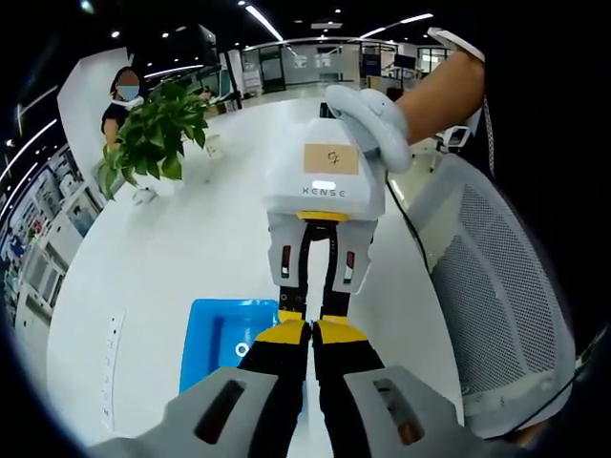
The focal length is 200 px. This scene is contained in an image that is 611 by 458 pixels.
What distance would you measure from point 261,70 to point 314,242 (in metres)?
6.440

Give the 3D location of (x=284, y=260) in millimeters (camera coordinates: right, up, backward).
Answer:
(-20, -23, -157)

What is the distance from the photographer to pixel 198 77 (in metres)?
3.946

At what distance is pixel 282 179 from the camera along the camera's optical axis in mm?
91

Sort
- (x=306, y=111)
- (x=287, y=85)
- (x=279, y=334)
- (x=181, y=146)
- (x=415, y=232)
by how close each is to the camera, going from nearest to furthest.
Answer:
1. (x=279, y=334)
2. (x=415, y=232)
3. (x=181, y=146)
4. (x=306, y=111)
5. (x=287, y=85)

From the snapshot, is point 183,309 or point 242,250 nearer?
point 183,309

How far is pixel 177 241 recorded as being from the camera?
378 mm

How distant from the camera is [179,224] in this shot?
41.8cm

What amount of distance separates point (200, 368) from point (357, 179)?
0.274m

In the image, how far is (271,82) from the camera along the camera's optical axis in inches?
188.02

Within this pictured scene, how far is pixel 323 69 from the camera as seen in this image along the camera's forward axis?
4417 mm

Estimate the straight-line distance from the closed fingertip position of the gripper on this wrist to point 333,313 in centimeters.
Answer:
4.2

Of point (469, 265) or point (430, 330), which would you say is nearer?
point (430, 330)

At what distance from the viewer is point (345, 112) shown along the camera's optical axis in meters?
0.095

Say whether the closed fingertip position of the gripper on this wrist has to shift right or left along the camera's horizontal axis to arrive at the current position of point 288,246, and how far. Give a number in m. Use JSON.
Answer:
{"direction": "left", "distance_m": 0.020}

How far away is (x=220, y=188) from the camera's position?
1.657ft

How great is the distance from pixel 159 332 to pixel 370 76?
587.3cm

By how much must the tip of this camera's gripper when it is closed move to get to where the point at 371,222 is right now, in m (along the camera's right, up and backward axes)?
(0.043, 0.064, -0.031)

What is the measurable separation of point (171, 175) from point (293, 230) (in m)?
0.469

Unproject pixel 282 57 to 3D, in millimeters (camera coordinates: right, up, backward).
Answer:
(-797, 4960, -4185)

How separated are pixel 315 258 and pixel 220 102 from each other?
1.610 meters

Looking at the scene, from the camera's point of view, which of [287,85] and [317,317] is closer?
[317,317]

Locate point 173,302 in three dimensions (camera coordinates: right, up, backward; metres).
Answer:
(-0.237, -0.127, -0.276)

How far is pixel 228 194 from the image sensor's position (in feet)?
1.566

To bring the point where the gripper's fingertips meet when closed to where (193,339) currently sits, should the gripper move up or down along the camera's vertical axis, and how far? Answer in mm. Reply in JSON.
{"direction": "down", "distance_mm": 77}

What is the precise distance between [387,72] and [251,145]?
224.93 inches

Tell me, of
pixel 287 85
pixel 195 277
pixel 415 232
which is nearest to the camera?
pixel 195 277
